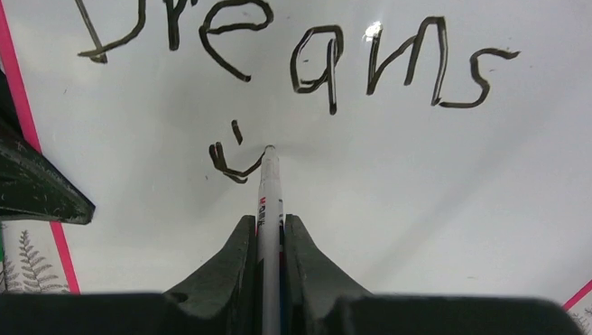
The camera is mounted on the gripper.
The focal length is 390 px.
The spot at (x=511, y=36) or the spot at (x=503, y=135): which one is farther away from the camera?
A. the spot at (x=511, y=36) B. the spot at (x=503, y=135)
B
How far do you reckon the spot at (x=272, y=246) is from the spot at (x=439, y=80)?
A. 10.5 centimeters B. 27.8 centimeters C. 17.1 centimeters D. 6.5 centimeters
A
closer to camera: the spot at (x=56, y=134) or the spot at (x=198, y=22)?
A. the spot at (x=198, y=22) B. the spot at (x=56, y=134)
A
